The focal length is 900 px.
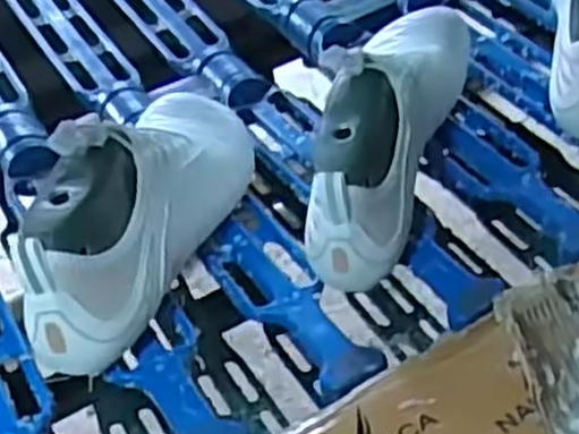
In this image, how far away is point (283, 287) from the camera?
600 mm

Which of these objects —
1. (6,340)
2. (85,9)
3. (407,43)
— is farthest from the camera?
(85,9)

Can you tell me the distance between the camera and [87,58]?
2.899ft

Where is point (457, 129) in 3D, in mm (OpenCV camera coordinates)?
(132, -69, 699)

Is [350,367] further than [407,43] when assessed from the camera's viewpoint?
No

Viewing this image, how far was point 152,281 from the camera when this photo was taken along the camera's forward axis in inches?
22.31

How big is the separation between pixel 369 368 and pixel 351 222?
0.090 meters

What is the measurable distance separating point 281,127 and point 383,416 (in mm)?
350

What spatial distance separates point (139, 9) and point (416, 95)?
427mm

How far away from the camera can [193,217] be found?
612 millimetres

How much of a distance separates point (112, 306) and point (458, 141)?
30.2 centimetres

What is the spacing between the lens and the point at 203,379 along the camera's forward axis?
3.014 ft

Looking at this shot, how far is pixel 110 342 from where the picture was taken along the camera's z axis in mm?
539

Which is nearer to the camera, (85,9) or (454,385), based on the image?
(454,385)

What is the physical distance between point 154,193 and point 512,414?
10.59 inches

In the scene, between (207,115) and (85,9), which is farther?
(85,9)

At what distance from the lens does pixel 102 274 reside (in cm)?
53.7

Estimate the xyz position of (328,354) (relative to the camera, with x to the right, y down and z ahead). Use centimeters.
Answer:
(2.4, 8.5, 55.1)

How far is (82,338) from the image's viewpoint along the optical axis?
1.732 ft

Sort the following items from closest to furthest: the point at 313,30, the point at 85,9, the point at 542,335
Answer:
the point at 542,335, the point at 313,30, the point at 85,9

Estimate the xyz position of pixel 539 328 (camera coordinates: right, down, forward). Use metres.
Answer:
(0.120, 0.053, 0.422)

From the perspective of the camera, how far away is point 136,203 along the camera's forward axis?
1.873 feet

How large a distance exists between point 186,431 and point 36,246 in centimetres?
13.4
